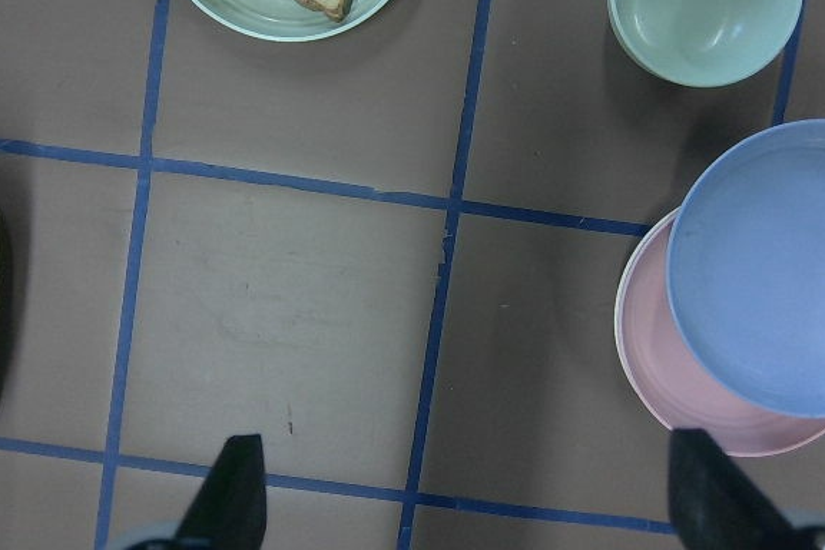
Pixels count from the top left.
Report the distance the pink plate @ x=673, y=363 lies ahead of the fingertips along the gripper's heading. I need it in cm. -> About 35.7 centimetres.
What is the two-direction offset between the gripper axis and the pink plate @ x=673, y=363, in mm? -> Right: 197 millimetres, down: 104 millimetres.
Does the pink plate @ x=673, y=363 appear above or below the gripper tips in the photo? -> Above.
